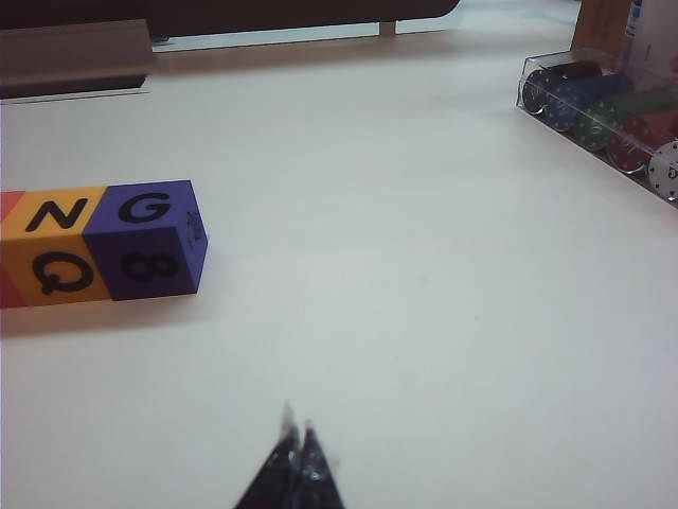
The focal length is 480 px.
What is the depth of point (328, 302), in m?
0.28
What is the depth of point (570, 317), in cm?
26.8
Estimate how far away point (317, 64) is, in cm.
61.9
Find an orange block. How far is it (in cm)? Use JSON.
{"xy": [53, 242], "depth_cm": 26.6}
